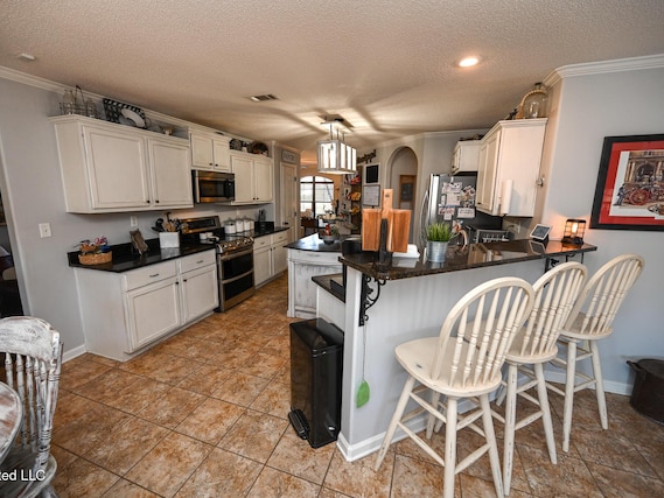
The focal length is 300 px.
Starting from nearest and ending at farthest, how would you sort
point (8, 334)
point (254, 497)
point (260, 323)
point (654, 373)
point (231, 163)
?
point (8, 334) → point (254, 497) → point (654, 373) → point (260, 323) → point (231, 163)

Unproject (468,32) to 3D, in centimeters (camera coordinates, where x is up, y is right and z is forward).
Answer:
(122, 76, 173)

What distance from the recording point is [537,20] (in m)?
1.62

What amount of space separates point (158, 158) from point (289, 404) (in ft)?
8.84

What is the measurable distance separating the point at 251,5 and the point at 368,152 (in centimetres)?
533

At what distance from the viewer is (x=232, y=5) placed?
4.65 ft

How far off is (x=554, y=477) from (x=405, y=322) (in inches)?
43.7

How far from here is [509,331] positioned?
1.28 metres

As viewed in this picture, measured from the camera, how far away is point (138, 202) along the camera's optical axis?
9.27 ft

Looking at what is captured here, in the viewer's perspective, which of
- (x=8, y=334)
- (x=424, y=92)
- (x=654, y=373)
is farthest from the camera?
(x=424, y=92)

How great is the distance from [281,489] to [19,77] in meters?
3.38

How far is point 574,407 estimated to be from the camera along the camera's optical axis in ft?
7.37

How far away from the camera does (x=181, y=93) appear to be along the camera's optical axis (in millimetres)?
2657

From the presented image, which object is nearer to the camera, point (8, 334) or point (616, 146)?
point (8, 334)

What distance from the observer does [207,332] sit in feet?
10.4

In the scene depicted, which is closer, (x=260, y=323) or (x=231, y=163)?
(x=260, y=323)

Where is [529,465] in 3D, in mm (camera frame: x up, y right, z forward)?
(-1211, 1091, 1725)

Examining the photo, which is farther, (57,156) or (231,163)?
(231,163)

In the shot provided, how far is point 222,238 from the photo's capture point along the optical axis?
418 centimetres

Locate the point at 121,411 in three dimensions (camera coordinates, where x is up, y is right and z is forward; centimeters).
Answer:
(-114, -148, 200)

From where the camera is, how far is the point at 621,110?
219 centimetres

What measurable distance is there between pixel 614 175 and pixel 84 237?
440 cm

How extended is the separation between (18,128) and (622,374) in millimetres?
5057
